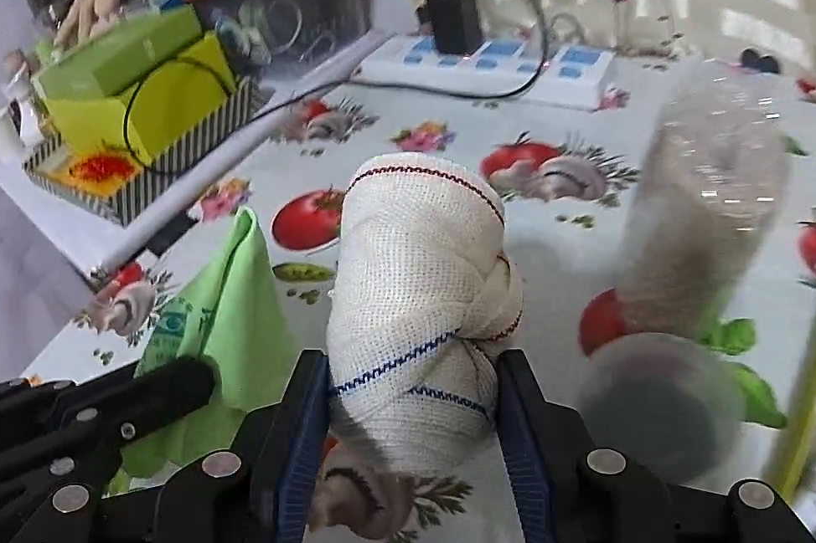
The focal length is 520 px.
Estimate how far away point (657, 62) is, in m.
0.47
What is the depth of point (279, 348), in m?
0.19
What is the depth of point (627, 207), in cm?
33.0
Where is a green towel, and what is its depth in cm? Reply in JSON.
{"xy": [225, 318], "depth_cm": 16.6}
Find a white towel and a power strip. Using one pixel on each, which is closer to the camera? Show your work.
White towel: at (426, 295), depth ~ 11.1 cm
Power strip: at (575, 80), depth ~ 42.0 cm
Depths: 11.1 < 42.0
Closer to the camera: white towel
